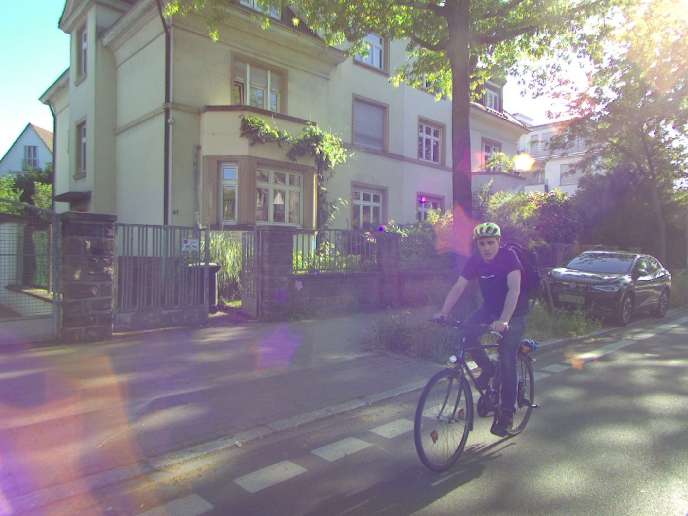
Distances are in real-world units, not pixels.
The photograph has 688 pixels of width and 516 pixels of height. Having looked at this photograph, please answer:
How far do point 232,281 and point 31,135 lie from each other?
52964 millimetres

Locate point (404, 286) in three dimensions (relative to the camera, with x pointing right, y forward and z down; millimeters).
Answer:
(1493, 12049, 689)

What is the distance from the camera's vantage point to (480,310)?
4.10m

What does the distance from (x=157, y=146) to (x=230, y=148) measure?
2.21 meters

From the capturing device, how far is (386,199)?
63.2 feet

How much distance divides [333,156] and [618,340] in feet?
31.5

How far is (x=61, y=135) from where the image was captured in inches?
825

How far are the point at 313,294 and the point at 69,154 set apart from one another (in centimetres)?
1300

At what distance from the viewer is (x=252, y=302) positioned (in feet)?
31.6

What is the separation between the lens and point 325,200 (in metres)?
16.6

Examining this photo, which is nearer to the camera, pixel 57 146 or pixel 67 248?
pixel 67 248

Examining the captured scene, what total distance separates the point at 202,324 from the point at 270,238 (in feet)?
6.56

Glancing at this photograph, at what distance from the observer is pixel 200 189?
13.5m

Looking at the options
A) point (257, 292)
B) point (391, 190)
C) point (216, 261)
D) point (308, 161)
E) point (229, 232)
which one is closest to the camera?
point (257, 292)

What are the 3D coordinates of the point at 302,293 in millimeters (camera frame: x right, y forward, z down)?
(-839, 9754, 683)

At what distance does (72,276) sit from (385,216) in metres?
13.8

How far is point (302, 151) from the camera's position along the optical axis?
14.3 m

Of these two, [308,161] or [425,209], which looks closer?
[308,161]

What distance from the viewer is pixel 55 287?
6787 millimetres

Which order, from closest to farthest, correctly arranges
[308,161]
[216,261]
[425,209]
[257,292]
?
1. [257,292]
2. [216,261]
3. [308,161]
4. [425,209]

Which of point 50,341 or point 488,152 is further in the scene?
point 488,152

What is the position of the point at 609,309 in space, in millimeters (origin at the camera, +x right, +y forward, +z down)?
(5770, 10642, 1086)

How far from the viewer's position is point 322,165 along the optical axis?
1670 cm
